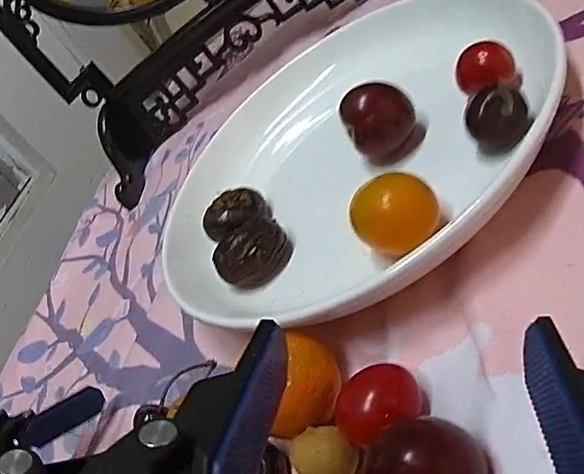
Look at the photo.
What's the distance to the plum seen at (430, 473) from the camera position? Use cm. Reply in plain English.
From the lens, the plum seen at (430, 473) is about 13.4 cm away.
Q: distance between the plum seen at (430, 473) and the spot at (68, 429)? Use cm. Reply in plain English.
A straight line from the plum seen at (430, 473) to the spot at (68, 429) would be 22.8 cm long.
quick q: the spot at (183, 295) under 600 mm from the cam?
Yes.
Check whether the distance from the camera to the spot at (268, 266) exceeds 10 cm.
Yes.
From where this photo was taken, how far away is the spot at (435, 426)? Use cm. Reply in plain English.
Seen from the camera, the spot at (435, 426) lies at a depth of 14.4 cm.
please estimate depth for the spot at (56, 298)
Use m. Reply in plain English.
From the lens, the spot at (56, 298) is about 0.523 m away.
